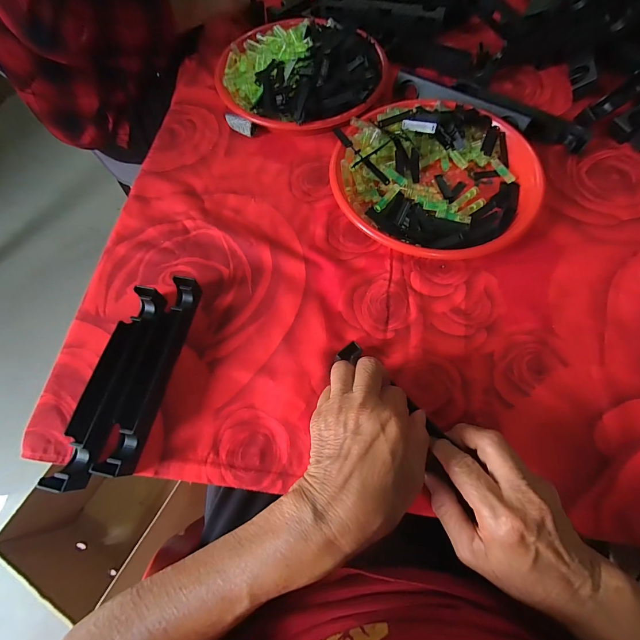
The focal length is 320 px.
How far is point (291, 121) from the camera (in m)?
0.44
